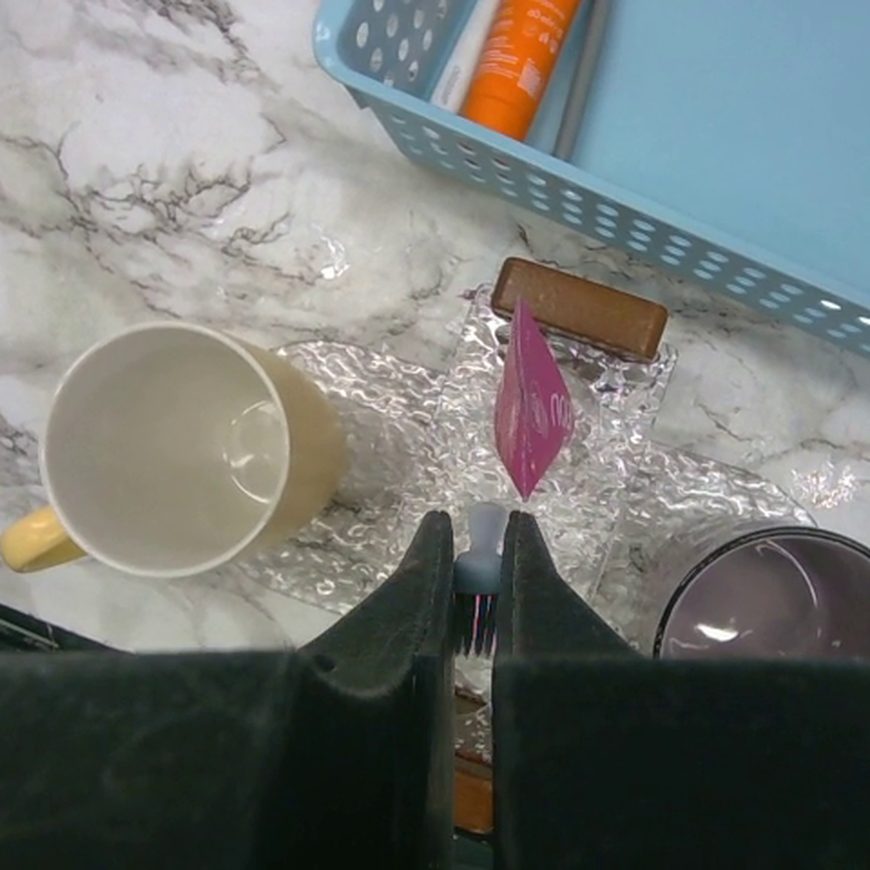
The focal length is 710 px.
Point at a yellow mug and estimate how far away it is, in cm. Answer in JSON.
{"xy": [193, 448], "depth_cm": 29.3}
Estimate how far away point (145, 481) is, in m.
0.255
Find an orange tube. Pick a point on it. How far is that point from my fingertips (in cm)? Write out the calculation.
Where the fingertips would meet: at (490, 533), depth: about 14.9 cm
Orange tube: at (526, 35), depth: about 29.3 cm
Forward = object depth - fingertip depth = 29.3 - 14.9 = 14.4 cm
Right of the fingertips: about 0.9 cm
Down from the fingertips: about -18.8 cm
Distance = sqrt(forward^2 + right^2 + down^2) = sqrt(14.4^2 + 0.9^2 + (-18.8)^2) = 23.7 cm
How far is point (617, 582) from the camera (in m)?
0.315
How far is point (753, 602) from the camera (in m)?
0.305
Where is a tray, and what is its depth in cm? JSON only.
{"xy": [861, 171], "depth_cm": 31.0}
